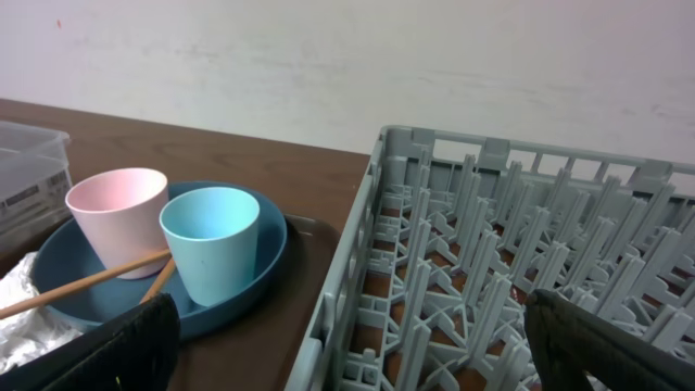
the plate at (66, 262) along-axis distance ahead of gripper: 174 mm
the brown tray at (240, 358) sideways distance from gripper: Left: 80 mm
the brown tray at (240, 358) along-axis offset from fingertips: 119 mm
lateral move to align with the plate at (66, 262): Left: 239 mm
